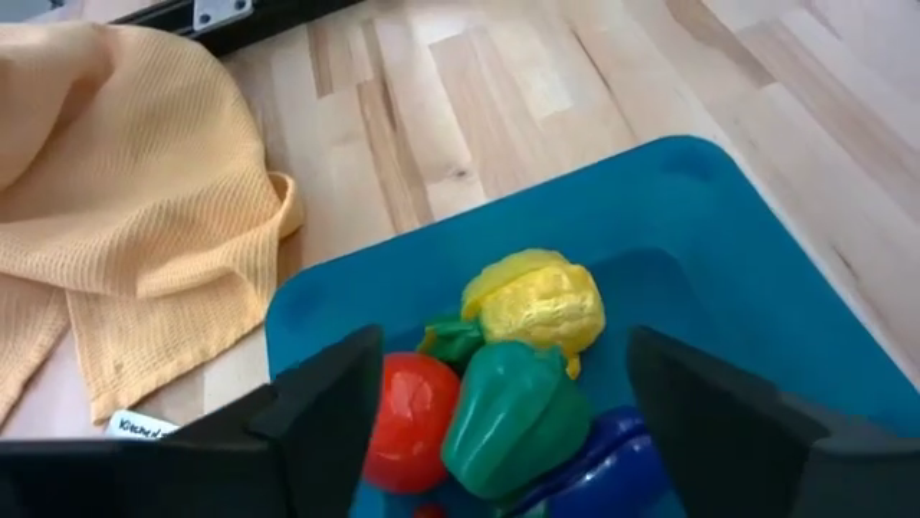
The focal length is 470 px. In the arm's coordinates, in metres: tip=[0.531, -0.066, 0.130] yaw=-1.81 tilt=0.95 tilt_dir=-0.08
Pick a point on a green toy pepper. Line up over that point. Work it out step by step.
Green toy pepper: pixel (522, 415)
Spot straight below the gripper: (530, 411)
Offset right in the picture: about -0.003 m
Offset up in the picture: about -0.001 m
Picture right, in the arm's axes = (cos(yaw), sin(yaw)) = (cos(-1.81), sin(-1.81)) = (-0.237, -0.972)
Picture up, in the arm's axes = (-sin(yaw), cos(yaw)) = (0.972, -0.237)
Move = offset right * picture right + offset up * picture up = -0.003 * (-0.237, -0.972) + (-0.001) * (0.972, -0.237) = (0.000, 0.003) m
Target = tip + move = (0.531, -0.066) + (0.000, 0.003) = (0.531, -0.063) m
Distance to move = sqrt(0.000^2 + 0.003^2) = 0.003 m
Lined up before the move (within 0.02 m)? 0.003 < 0.02, so yes
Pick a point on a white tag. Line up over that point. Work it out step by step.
White tag: pixel (132, 425)
Spot straight below the gripper: (530, 411)
Offset right in the picture: about -0.217 m
Offset up in the picture: about 0.020 m, after correcting for the viewing angle (in raw pixels, the point is below the landing spot)
Picture right, in the arm's axes = (cos(yaw), sin(yaw)) = (cos(-1.81), sin(-1.81)) = (-0.237, -0.972)
Picture up, in the arm's axes = (-sin(yaw), cos(yaw)) = (0.972, -0.237)
Move = offset right * picture right + offset up * picture up = -0.217 * (-0.237, -0.972) + 0.020 * (0.972, -0.237) = (0.071, 0.206) m
Target = tip + move = (0.531, -0.066) + (0.071, 0.206) = (0.602, 0.140) m
Distance to move = sqrt(0.071^2 + 0.206^2) = 0.218 m
Lined up before the move (within 0.02 m)? 0.218 >= 0.02, so no
